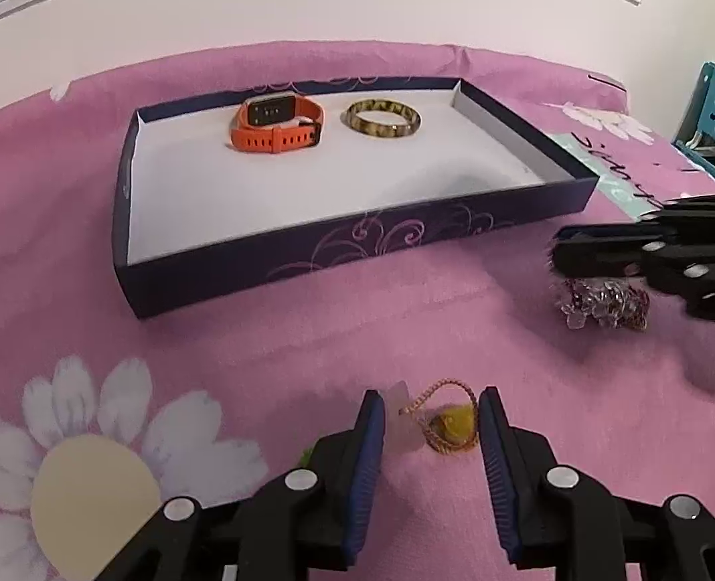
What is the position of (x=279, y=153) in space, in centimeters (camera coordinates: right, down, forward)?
(-5.7, -9.5, 27.5)

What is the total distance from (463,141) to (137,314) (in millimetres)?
275

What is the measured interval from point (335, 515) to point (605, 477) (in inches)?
4.90

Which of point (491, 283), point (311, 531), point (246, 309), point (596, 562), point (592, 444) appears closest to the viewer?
point (596, 562)

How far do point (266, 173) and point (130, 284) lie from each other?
0.128 metres

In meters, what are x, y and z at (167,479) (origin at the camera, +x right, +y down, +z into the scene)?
(-0.071, 0.066, 0.126)

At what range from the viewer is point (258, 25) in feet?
1.108

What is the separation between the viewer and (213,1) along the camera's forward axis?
301 mm

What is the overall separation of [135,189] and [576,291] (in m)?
0.272

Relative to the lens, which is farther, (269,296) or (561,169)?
(561,169)

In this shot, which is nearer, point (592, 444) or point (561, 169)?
point (592, 444)

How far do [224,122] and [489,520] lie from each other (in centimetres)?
31.3

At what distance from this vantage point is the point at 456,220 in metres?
0.217

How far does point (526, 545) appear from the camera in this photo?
0.196 ft

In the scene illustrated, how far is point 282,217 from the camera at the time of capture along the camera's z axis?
22.8 cm

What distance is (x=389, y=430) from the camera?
0.486ft

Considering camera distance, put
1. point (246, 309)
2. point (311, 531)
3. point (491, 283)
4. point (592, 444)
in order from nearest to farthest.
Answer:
1. point (311, 531)
2. point (592, 444)
3. point (246, 309)
4. point (491, 283)

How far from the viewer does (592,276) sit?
162 millimetres

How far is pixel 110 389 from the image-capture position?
0.147 meters

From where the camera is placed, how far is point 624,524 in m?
0.058

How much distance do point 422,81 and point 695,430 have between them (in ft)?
1.152

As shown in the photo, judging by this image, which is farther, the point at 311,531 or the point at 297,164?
the point at 297,164

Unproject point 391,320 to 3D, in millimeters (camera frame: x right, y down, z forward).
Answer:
(15, 14, 185)
